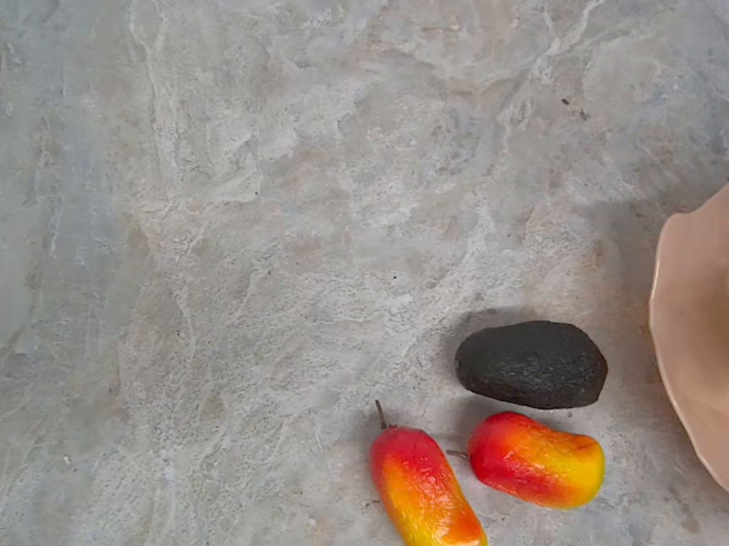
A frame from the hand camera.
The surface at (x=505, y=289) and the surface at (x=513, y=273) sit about 0.014 m from each other.
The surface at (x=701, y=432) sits 0.376 m from the camera.
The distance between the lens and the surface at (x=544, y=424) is 0.386 m.
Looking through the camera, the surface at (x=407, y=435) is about 0.341 m away.
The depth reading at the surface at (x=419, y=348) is 0.388 m.
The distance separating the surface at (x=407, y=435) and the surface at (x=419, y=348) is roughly 0.064 m.
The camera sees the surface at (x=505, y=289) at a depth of 0.412 m.
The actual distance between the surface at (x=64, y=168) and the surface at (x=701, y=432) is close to 0.462 m.
